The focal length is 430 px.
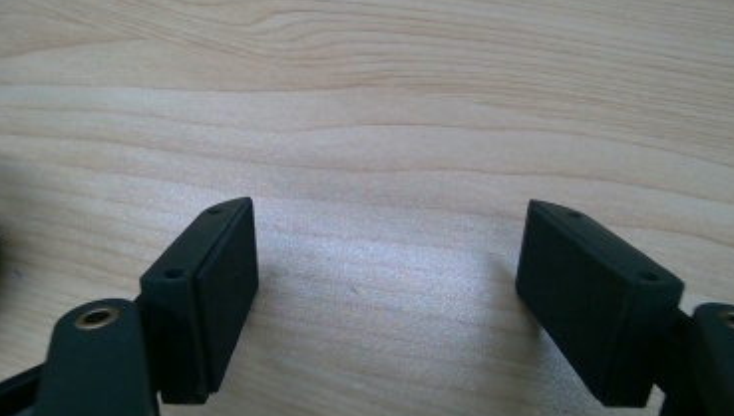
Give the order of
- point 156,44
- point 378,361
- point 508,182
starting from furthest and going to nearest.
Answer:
point 156,44
point 508,182
point 378,361

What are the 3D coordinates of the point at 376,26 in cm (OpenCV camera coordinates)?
(0.3, -6.3, 15.1)

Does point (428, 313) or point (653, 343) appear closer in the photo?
point (653, 343)

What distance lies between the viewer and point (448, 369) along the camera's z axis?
9.6 cm

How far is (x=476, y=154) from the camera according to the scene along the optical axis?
0.125 metres

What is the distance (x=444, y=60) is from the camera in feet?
0.470

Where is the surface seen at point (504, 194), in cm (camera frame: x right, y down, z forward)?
(3.7, -0.4, 11.9)

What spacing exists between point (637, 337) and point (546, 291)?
0.77 inches

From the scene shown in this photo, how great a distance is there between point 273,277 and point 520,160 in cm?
7.6

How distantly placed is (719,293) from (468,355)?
6.5cm

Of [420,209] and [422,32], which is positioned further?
[422,32]

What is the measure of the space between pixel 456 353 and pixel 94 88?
132 mm

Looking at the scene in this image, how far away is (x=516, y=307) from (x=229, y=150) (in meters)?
0.087

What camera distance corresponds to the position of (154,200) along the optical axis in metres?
0.115

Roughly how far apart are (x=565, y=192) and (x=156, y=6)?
150mm

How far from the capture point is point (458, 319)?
0.334 ft

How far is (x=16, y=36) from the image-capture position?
144 mm

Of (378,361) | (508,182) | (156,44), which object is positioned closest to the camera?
(378,361)

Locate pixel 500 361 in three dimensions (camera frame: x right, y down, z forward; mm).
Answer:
(30, 34, 97)

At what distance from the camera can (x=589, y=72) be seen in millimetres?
143

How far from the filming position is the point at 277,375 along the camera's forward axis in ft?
0.309

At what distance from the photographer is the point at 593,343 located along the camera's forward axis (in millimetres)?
70

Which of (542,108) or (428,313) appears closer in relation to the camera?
(428,313)
